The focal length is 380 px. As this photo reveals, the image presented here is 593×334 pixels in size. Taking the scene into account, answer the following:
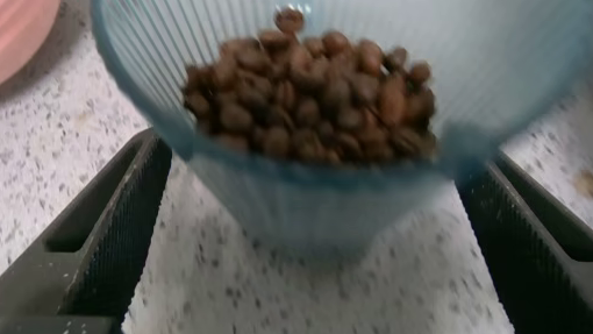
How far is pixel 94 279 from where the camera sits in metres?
0.072

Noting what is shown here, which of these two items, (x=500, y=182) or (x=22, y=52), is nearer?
(x=500, y=182)

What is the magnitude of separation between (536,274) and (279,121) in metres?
0.070

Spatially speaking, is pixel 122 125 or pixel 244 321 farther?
pixel 122 125

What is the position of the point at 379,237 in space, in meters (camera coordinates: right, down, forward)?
(0.032, 0.027, 0.149)

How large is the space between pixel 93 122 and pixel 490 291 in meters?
0.181

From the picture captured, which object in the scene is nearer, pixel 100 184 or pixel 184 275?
pixel 100 184

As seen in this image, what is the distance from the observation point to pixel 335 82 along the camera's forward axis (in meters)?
0.109

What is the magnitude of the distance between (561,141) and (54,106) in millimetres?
233

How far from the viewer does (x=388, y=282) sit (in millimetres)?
143

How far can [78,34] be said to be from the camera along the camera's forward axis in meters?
0.191

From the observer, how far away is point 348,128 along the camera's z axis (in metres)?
0.107

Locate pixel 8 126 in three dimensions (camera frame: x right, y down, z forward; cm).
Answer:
(-13.7, -1.9, 17.0)

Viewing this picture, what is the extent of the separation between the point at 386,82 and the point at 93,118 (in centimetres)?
13.6

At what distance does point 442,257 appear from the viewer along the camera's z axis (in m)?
0.147

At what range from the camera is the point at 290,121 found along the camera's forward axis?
10.6 centimetres

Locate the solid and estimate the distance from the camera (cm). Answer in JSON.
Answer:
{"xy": [307, 92], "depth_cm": 10.9}

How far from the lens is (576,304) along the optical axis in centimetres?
7.2
